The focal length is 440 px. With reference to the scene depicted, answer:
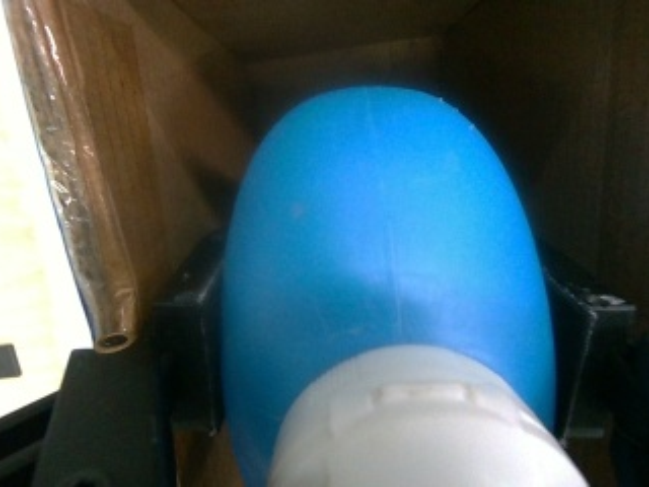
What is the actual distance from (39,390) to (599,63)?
12.86 inches

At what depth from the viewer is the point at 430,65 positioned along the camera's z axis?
211 millimetres

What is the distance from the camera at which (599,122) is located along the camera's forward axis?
92 millimetres

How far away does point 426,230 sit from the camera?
0.229 ft

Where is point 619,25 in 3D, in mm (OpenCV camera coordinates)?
(56, -42, 83)

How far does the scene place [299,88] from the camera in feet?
0.705

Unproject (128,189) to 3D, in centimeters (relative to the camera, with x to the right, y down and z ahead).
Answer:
(-3.5, -1.0, 7.9)

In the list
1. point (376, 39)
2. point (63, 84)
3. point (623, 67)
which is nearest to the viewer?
point (63, 84)

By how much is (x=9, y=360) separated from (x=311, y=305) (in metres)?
0.286

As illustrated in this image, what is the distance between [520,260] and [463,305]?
0.050 feet

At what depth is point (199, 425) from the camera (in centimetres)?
7.8

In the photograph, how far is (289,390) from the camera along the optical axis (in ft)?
0.232

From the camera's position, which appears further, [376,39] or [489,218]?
[376,39]

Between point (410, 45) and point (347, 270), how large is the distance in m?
0.176

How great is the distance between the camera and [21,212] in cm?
24.9

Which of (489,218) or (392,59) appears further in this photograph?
(392,59)

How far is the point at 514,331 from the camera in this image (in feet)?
0.235

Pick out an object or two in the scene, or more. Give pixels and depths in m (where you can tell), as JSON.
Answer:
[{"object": "blue plastic bottle", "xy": [384, 274], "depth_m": 0.067}, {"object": "white cap", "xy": [414, 421]}]
